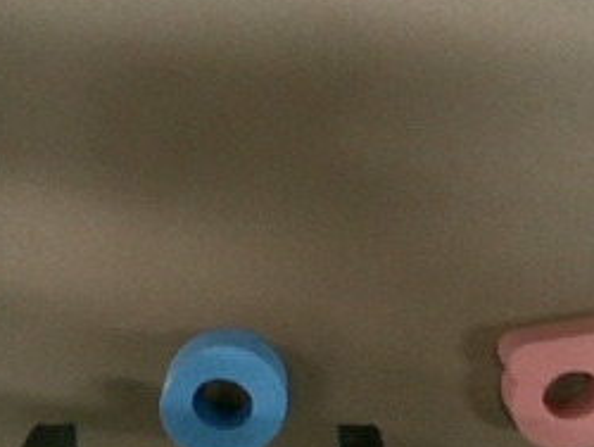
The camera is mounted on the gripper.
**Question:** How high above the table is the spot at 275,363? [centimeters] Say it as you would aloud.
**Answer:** zero centimetres

